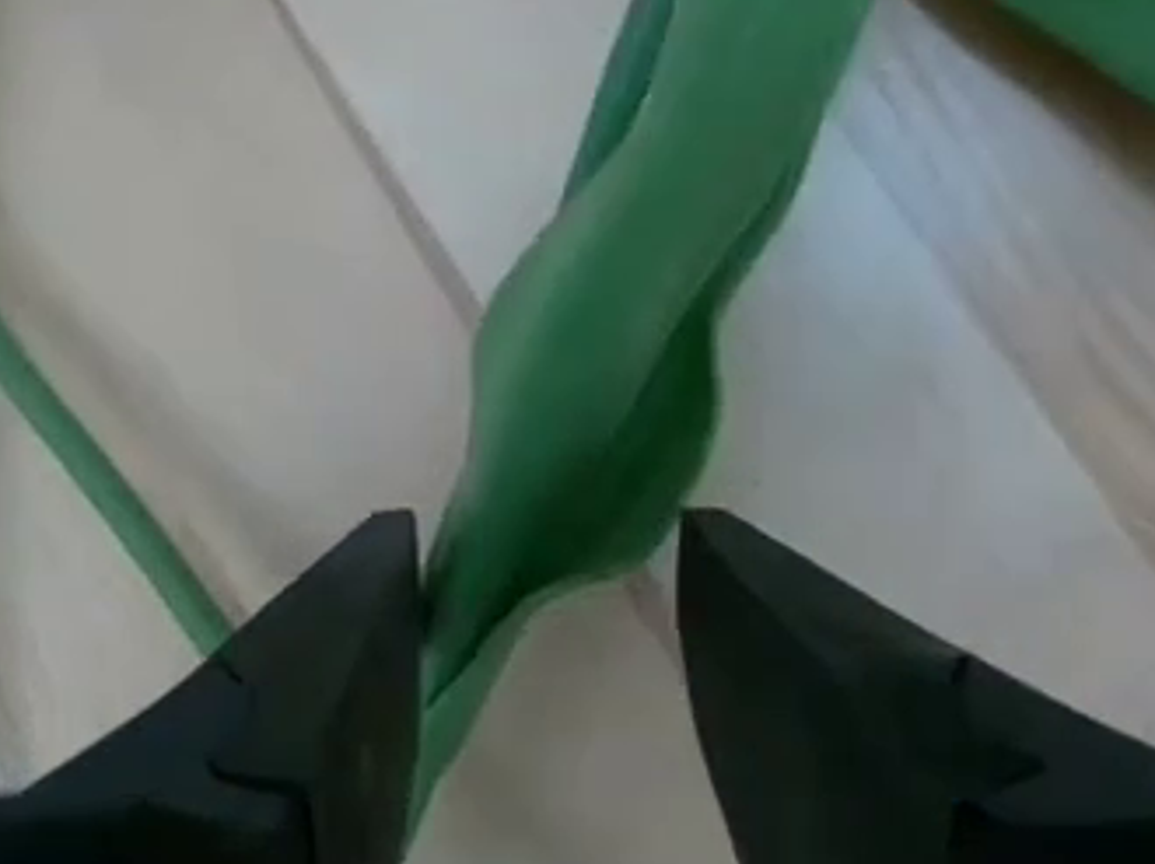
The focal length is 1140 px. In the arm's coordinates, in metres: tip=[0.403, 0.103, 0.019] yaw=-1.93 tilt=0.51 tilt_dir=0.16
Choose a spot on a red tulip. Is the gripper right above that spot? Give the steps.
Red tulip: pixel (638, 334)
Spot straight below the gripper: (555, 561)
Offset right in the image ≈ 0.009 m
Offset up in the image ≈ 0.022 m
Image right, in the arm's axes = (cos(yaw), sin(yaw)) = (cos(-1.93), sin(-1.93)) = (-0.352, -0.936)
Image up, in the arm's axes = (-sin(yaw), cos(yaw)) = (0.936, -0.352)
Move = offset right * image right + offset up * image up = 0.009 * (-0.352, -0.936) + 0.022 * (0.936, -0.352) = (0.017, -0.016) m
Goal = tip + move = (0.403, 0.103) + (0.017, -0.016) = (0.420, 0.087) m
Distance to move = sqrt(0.017^2 + (-0.016)^2) = 0.023 m
Lined up (within 0.02 m)? 0.023 >= 0.02, so no
